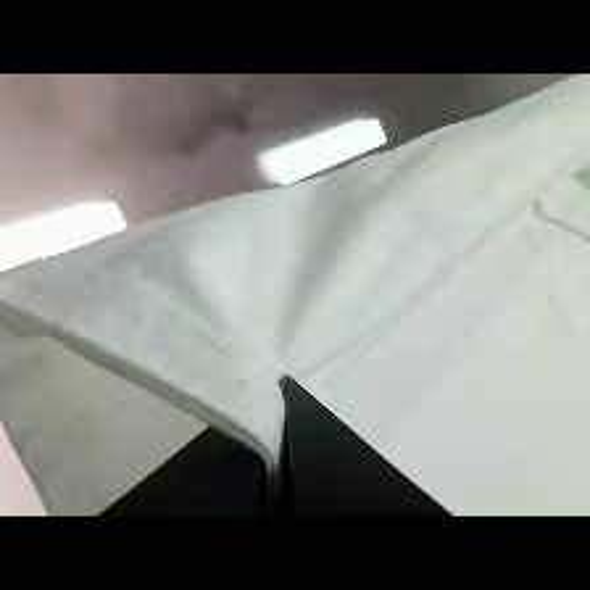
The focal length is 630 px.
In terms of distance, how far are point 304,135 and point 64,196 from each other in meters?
0.13

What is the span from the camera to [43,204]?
0.21 m

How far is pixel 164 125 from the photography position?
25.3 centimetres

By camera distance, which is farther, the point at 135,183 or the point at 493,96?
the point at 493,96

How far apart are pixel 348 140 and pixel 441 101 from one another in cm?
12.1

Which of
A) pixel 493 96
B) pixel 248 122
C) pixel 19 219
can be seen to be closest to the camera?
pixel 19 219

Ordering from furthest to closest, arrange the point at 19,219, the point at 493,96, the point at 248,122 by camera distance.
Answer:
the point at 493,96, the point at 248,122, the point at 19,219

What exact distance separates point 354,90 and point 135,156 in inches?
6.29

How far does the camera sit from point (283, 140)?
0.30 meters

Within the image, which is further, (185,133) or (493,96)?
(493,96)

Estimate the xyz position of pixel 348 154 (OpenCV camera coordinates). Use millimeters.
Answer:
(39, -79, 330)

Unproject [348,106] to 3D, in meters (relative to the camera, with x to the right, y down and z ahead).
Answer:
(0.040, -0.108, 0.343)

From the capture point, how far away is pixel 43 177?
0.705 feet

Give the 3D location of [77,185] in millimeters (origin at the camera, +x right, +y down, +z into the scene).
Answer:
(-69, -42, 222)

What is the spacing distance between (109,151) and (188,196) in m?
0.04

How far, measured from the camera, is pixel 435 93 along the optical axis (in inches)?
16.37

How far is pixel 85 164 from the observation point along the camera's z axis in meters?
0.23

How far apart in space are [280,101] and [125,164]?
99 millimetres

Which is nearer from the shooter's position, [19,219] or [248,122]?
[19,219]

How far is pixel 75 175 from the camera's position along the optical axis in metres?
0.22

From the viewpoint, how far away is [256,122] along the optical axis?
0.947ft

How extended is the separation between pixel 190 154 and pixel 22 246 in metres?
0.08

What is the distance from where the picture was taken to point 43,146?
0.22 metres
